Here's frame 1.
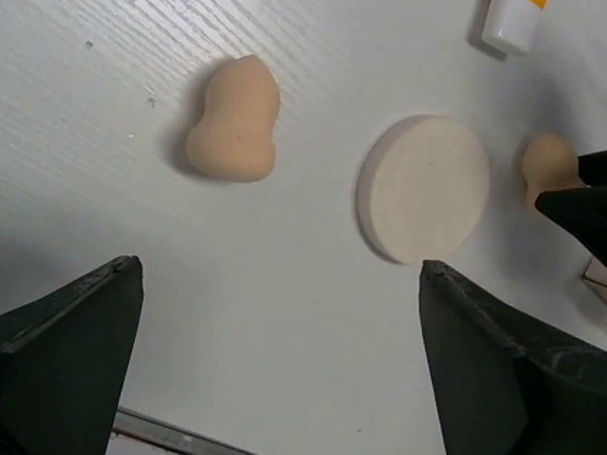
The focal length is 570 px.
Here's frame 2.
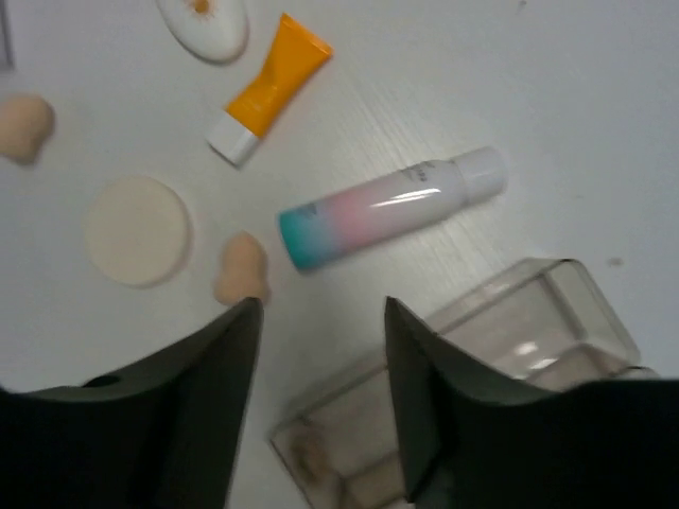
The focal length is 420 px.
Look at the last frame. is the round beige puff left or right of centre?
Left.
